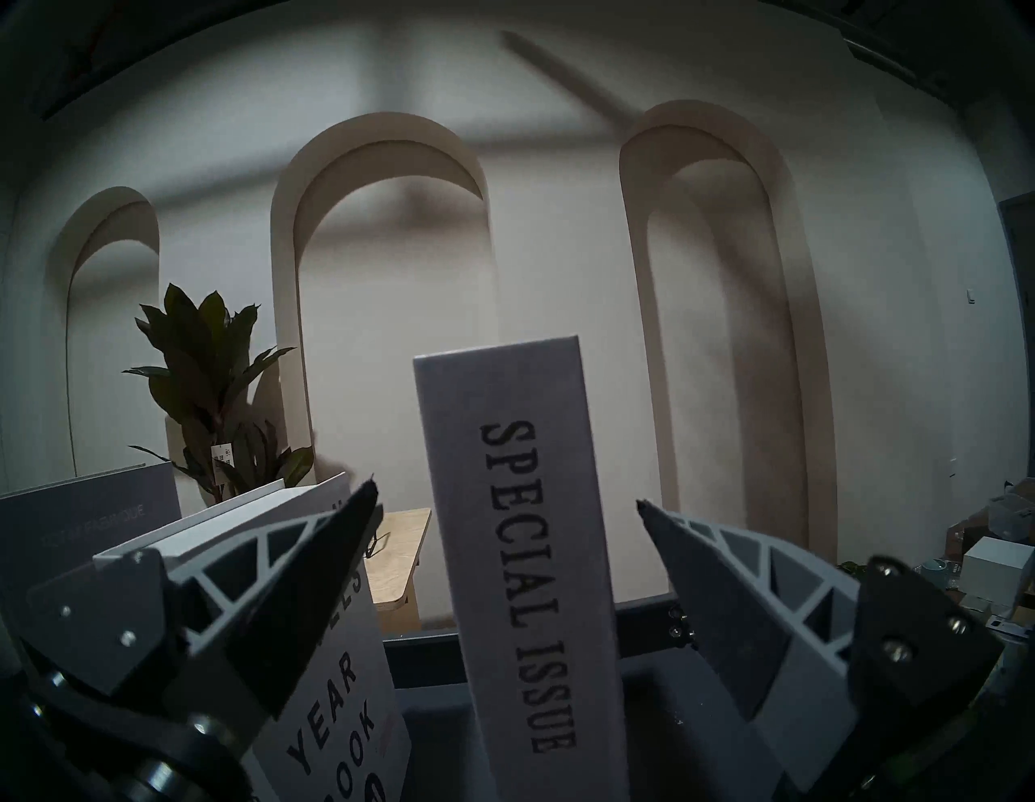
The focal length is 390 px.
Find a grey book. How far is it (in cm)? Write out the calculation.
Location: (504, 413)
Endpoints: (450, 588), (608, 566)
Span in the image = sqrt((608 - 450)^2 + (588 - 566)^2) = 160 px
True span ≈ 3.9 cm
Depth = focal length * true span / span in the image = 390 * 3.9 / 160 = 9.5 cm
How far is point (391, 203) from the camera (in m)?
1.521
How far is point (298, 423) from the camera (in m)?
1.403
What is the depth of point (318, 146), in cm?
136.7
